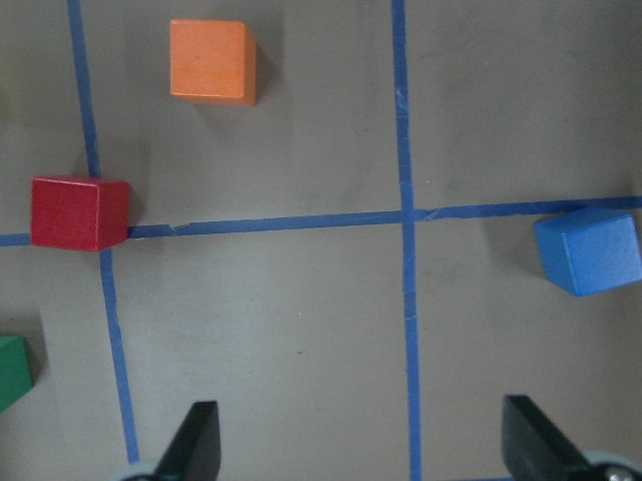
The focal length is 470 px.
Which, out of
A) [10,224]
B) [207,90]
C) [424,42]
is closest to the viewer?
[207,90]

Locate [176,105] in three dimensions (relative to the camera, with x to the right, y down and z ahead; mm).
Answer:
(-113, -104, 359)

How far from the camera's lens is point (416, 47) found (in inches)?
13.76

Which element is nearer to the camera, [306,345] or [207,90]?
[207,90]

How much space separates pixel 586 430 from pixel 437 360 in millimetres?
145

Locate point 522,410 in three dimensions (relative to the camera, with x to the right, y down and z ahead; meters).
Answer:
(0.056, 0.048, 0.132)

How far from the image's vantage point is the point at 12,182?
1.220ft

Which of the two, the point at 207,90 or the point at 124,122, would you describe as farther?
the point at 124,122

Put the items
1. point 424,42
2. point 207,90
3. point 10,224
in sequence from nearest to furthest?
point 207,90, point 424,42, point 10,224

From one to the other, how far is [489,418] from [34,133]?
0.439 m

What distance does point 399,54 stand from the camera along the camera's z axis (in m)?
0.350

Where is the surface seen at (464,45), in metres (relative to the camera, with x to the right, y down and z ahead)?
(0.106, -0.146, 0.349)

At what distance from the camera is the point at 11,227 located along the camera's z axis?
14.89 inches

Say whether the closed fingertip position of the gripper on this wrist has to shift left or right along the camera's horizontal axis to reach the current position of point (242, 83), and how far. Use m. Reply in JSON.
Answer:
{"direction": "left", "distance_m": 0.065}

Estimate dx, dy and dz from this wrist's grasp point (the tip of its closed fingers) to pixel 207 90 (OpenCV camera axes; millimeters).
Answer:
(-89, -157, 150)

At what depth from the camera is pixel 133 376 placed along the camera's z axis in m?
0.397

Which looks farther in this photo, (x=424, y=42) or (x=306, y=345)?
(x=306, y=345)

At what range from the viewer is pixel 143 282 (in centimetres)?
38.3

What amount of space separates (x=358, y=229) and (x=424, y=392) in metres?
0.151

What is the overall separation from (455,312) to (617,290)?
0.132 meters

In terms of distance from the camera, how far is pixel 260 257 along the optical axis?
0.378 m

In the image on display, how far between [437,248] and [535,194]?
0.281 ft

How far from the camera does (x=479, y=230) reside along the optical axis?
14.63 inches

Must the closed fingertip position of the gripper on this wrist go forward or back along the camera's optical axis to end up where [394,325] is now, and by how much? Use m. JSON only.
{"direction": "forward", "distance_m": 0.226}

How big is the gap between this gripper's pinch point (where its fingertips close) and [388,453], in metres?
0.280

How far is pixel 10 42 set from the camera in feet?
1.160

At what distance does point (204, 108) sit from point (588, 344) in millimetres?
365
